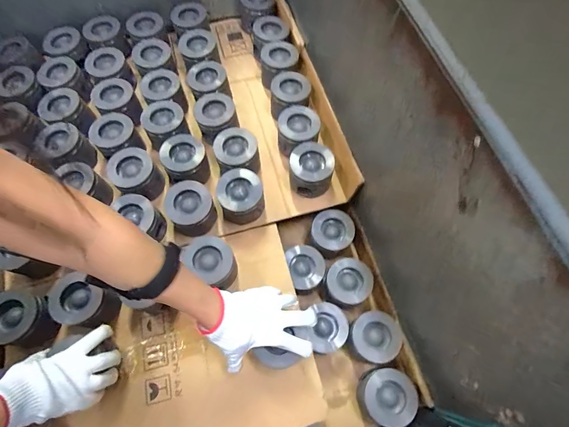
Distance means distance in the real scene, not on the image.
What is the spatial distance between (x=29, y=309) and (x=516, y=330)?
2.325 ft

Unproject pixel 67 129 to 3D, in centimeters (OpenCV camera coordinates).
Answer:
(-46.3, -18.0, 70.5)

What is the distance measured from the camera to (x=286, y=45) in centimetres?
79.7

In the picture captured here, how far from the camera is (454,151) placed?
0.368 meters

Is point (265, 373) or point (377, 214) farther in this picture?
point (377, 214)

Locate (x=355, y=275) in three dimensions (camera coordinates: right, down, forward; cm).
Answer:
(14.2, 12.2, 65.6)

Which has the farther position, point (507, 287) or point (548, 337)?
point (507, 287)

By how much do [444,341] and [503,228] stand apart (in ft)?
1.346

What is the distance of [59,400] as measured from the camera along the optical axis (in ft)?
1.524

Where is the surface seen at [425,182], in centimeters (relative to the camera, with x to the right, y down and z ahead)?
(25.9, -5.6, 60.6)

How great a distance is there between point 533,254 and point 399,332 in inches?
14.12

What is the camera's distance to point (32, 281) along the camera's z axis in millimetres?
645

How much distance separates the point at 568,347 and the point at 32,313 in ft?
2.405

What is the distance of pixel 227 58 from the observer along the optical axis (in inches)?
35.12

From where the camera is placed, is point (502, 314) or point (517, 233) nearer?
point (517, 233)

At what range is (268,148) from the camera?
761 mm

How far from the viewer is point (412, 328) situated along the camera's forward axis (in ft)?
2.265

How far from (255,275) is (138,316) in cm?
23.2

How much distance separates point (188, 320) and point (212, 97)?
1.541 feet

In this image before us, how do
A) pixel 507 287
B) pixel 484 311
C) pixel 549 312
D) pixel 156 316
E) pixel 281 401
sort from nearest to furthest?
pixel 549 312
pixel 507 287
pixel 484 311
pixel 281 401
pixel 156 316

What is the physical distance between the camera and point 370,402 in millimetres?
573

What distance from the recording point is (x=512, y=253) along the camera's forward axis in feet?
1.057

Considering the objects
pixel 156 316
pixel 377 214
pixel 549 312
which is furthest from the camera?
pixel 377 214
